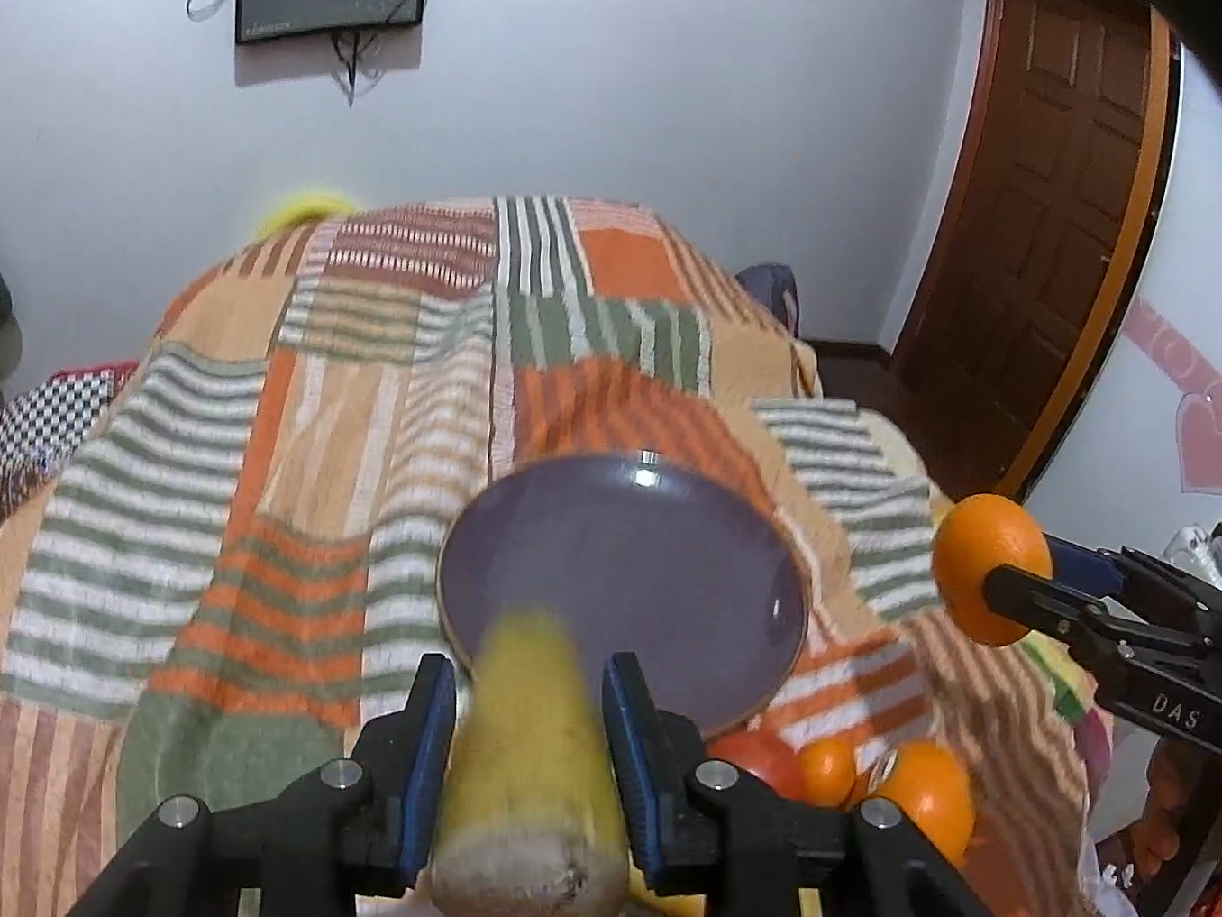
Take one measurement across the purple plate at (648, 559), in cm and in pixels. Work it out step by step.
Real size ~ 19.4 cm
Opposite edges: (451, 527), (805, 630)
Apparent size = sqrt((805 - 451)**2 + (630 - 527)**2) = 369 px
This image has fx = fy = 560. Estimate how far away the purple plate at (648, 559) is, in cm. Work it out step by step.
Depth = focal length * real size / apparent size = 560 * 19.4 / 369 = 29.4 cm
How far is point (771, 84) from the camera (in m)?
1.058
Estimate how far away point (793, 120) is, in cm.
115.4
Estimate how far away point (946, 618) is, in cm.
27.9
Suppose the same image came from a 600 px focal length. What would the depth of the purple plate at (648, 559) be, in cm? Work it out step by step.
Depth = focal length * real size / apparent size = 600 * 19.4 / 369 = 31.5 cm
